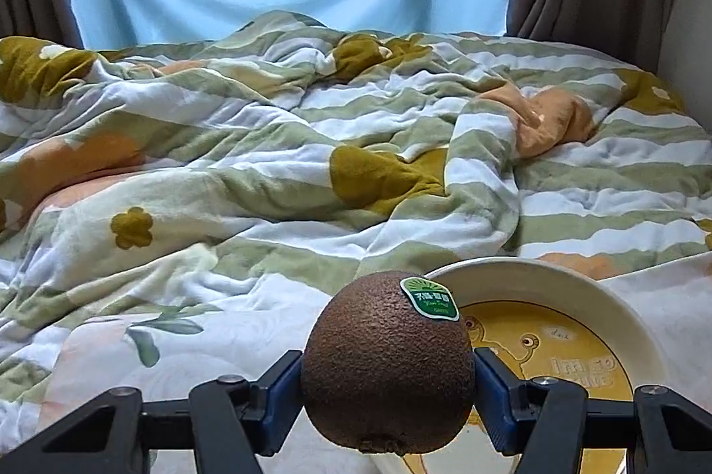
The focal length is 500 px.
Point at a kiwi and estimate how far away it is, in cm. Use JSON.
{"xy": [387, 375], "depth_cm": 11.2}
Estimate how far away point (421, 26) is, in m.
1.367
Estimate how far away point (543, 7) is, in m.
1.190
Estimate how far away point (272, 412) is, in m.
0.105
